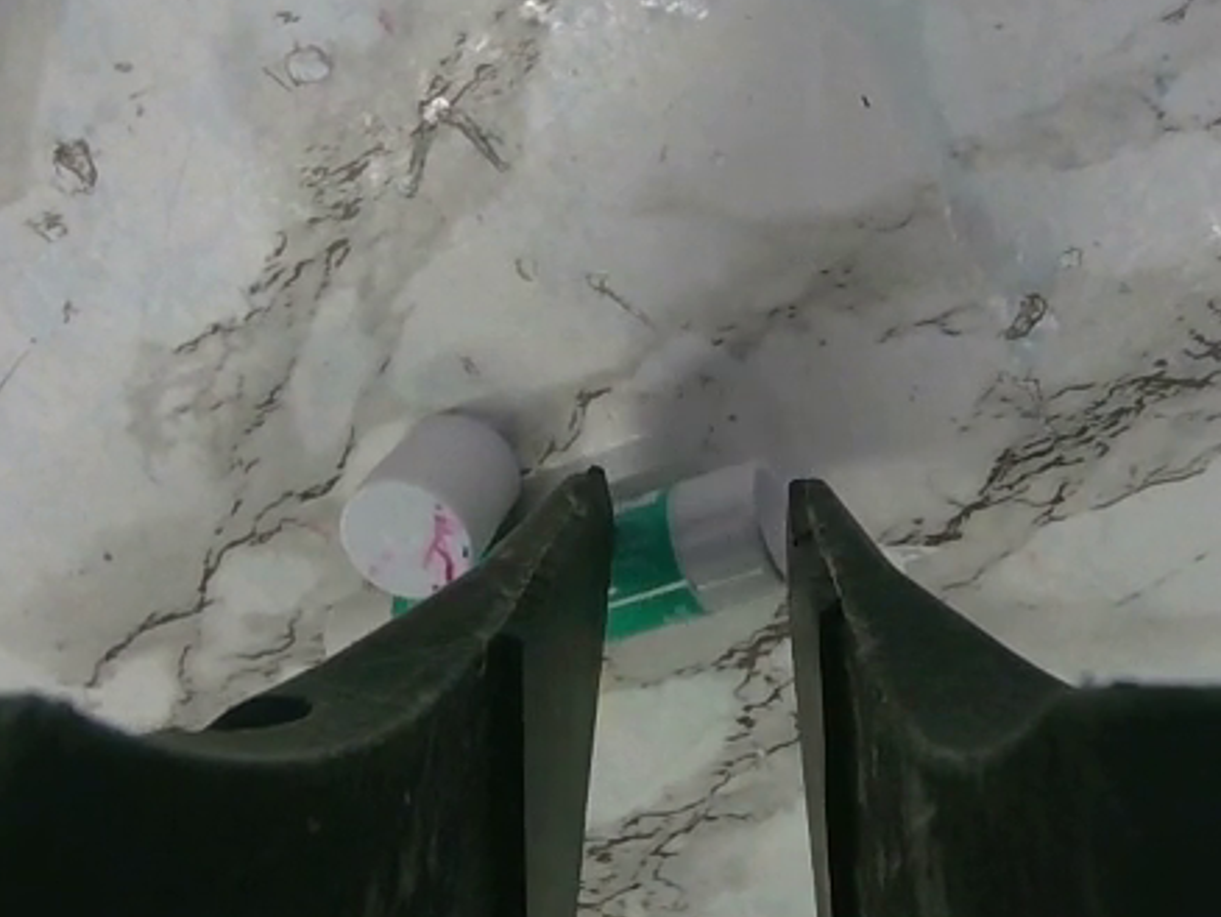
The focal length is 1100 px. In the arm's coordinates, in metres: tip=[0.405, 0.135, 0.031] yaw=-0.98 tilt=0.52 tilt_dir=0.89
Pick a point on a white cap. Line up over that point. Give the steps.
White cap: pixel (430, 508)
Going straight down, the gripper lands at: (708, 480)
Offset right in the image ≈ -0.036 m
Offset up in the image ≈ 0.000 m
Image right, in the arm's axes = (cos(yaw), sin(yaw)) = (cos(-0.98), sin(-0.98)) = (0.557, -0.830)
Image up, in the arm's axes = (-sin(yaw), cos(yaw)) = (0.830, 0.557)
Move = offset right × image right + offset up × image up = -0.036 × (0.557, -0.830) + 0.000 × (0.830, 0.557) = (-0.020, 0.030) m
Target = tip + move = (0.405, 0.135) + (-0.020, 0.030) = (0.385, 0.165) m
Length of the move = √((-0.020)² + 0.030²) = 0.036 m
Already lined up (within 0.02 m)? 0.036 ≥ 0.02, so no
